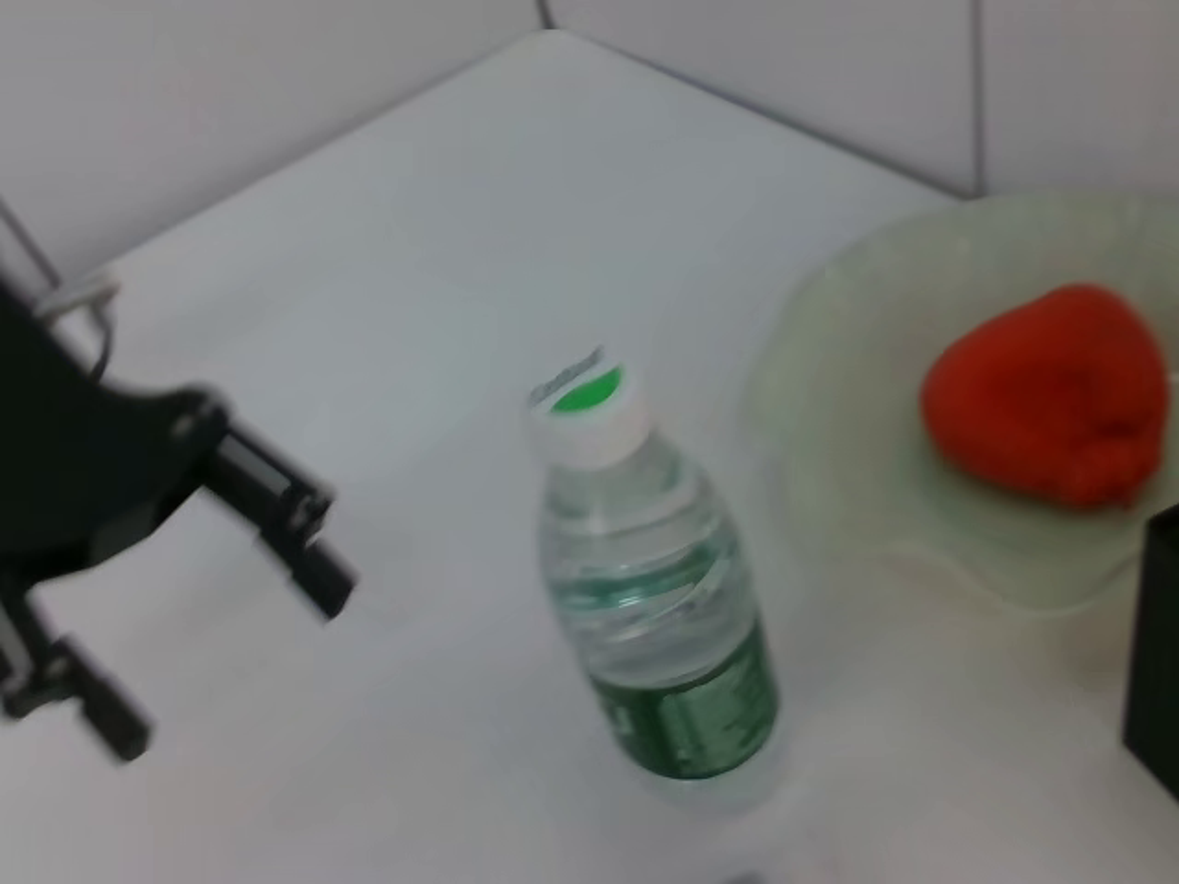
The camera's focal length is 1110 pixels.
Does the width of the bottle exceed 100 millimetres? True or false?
False
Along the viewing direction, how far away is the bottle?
307 millimetres or so.
